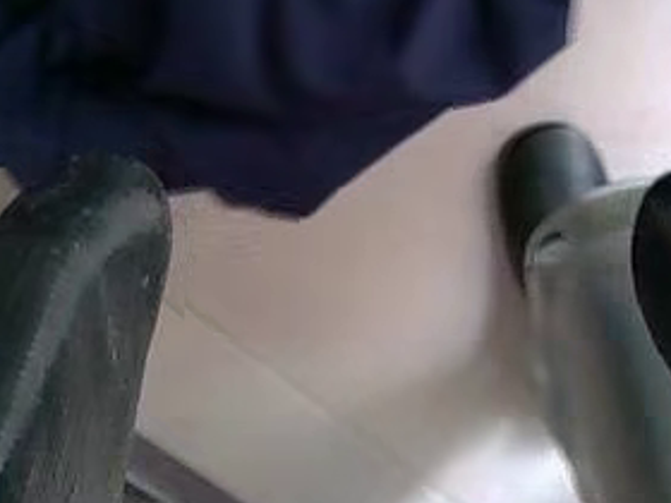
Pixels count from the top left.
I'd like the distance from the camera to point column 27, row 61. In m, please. 0.309 m
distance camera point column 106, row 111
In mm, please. 322 mm
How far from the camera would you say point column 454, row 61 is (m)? 0.313 m
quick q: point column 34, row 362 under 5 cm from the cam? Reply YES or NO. NO
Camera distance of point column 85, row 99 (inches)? 12.6 in
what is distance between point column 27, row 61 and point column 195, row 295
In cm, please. 38.0 cm
